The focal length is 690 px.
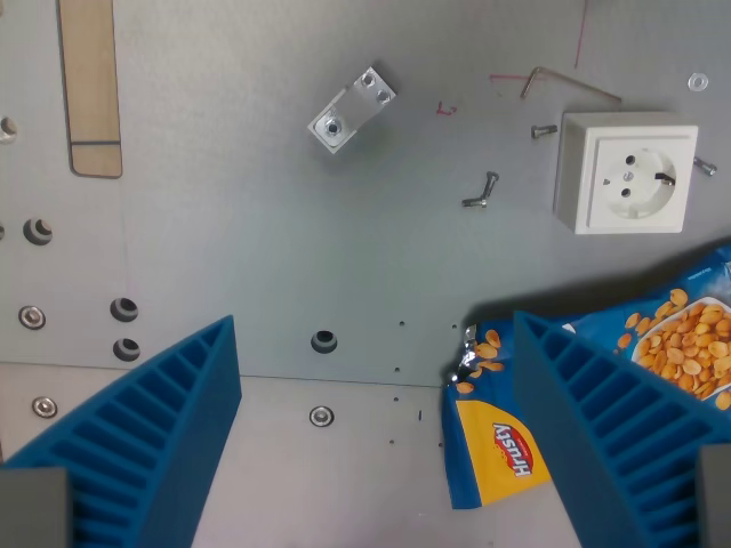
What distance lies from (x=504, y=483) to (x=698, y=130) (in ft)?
0.71

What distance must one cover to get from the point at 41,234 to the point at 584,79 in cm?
28.2

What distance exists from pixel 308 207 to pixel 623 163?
0.507 ft

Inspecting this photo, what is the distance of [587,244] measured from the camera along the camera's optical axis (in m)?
0.37

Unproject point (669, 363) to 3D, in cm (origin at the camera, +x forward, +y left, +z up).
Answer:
(36.9, -15.9, -4.4)

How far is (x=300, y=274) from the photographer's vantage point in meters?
0.37

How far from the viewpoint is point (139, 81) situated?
32.9 cm

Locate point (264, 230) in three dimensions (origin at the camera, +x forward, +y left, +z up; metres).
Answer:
(0.362, 0.055, 0.027)

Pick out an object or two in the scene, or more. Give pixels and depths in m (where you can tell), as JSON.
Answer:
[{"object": "small clear bracket", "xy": [352, 109]}, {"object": "Allen key", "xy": [585, 86], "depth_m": 0.335}, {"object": "white wall socket", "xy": [626, 171], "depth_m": 0.331}, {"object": "wooden strip", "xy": [89, 86], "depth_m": 0.330}, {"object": "grey metal plate", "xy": [286, 250], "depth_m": 0.367}]

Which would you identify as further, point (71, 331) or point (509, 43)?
point (71, 331)

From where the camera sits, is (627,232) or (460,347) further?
(460,347)

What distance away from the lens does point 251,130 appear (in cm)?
34.0

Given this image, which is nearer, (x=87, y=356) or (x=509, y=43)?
(x=509, y=43)

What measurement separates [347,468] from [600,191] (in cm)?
22.3

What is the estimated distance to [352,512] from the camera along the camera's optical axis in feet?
1.44

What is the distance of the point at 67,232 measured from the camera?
0.36 meters

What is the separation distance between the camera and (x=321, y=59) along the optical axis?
0.33 meters

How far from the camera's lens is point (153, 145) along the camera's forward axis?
1.122 ft
